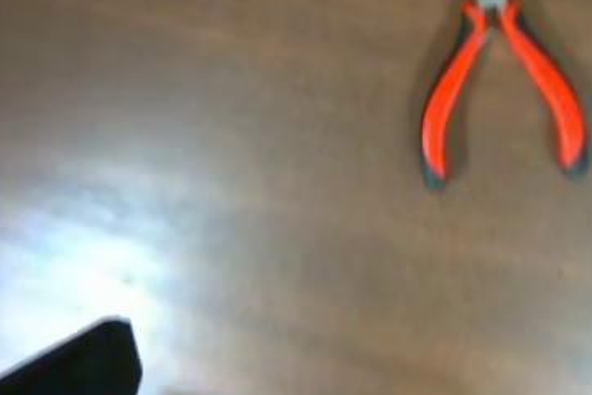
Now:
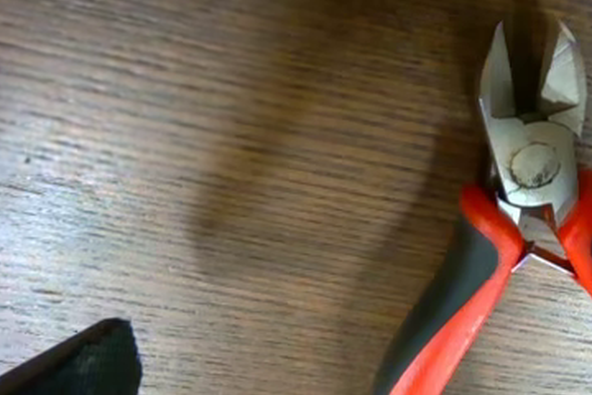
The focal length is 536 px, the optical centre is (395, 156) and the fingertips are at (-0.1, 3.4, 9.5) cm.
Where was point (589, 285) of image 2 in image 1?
[513, 38]
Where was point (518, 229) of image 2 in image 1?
[486, 14]
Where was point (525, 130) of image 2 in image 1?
out of view
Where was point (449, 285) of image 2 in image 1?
[459, 42]
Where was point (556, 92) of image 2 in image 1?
out of view
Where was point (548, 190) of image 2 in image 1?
out of view
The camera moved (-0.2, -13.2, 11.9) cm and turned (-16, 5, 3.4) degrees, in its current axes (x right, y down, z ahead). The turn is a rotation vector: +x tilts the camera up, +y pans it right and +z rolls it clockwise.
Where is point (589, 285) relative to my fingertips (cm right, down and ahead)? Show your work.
Same point in image 1: (513, 38)
Lens distortion: small
With the camera's turn undone = (513, 38) rotated by (16, -5, -3.4) degrees = (462, -137)
Shift in y = -137 − 285 = -422 px
Pixels from centre = -137 − 156 = -293 px
Depth = (focal length × move down − pixels from centre × move ahead) / shift = (536 × (-13.2) − (-293) × 11.9) / (-422) = (-7075.2 − (-3486.7)) / (-422) = -3588.5 / (-422) = 8.5 cm
Right of the camera = (x − centre x) × depth / focal length = (589 − 395) × 8.5 / 536 = 3.1 cm
Down from the camera = (y − centre y) × depth / focal length = (285 − 156) × 8.5 / 536 = 2.0 cm
From the fingertips = (right, down, depth) − fingertips = (3.1, 2.0, 8.5) − (-0.1, 3.4, 9.5) = (3.2, -1.4, -1.0) cm
If I closed now, would that point be between the fingertips? maybe
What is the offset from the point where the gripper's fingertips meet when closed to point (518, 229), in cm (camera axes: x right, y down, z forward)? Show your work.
Same point in image 1: (486, 14)
Lens distortion: small
With the camera's turn undone = (486, 14) rotated by (16, -5, -3.4) degrees = (432, -166)
Shift in y = -166 − 229 = -395 px
Pixels from centre = -166 − 156 = -322 px
Depth = (focal length × move down − pixels from centre × move ahead) / shift = (536 × (-13.2) − (-322) × 11.9) / (-395) = (-7075.2 − (-3831.8)) / (-395) = -3243.4 / (-395) = 8.2 cm
Right of the camera = (x − centre x) × depth / focal length = (518 − 395) × 8.2 / 536 = 1.9 cm
Down from the camera = (y − centre y) × depth / focal length = (229 − 156) × 8.2 / 536 = 1.1 cm
From the fingertips = (right, down, depth) − fingertips = (1.9, 1.1, 8.2) − (-0.1, 3.4, 9.5) = (2.0, -2.3, -1.3) cm
If I closed now, would that point be between the fingertips? no
